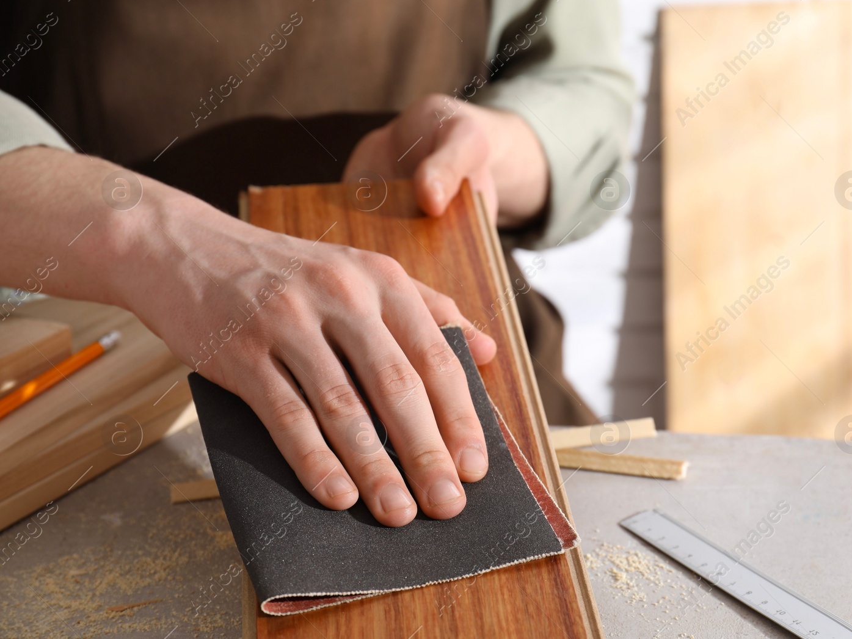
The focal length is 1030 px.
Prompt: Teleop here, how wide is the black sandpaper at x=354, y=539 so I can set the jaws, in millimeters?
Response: 103 mm

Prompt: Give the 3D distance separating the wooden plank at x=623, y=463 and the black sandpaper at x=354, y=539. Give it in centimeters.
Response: 16.2 cm

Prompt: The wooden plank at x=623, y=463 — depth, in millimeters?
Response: 488 mm

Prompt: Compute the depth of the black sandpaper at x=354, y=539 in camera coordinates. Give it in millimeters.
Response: 371 mm

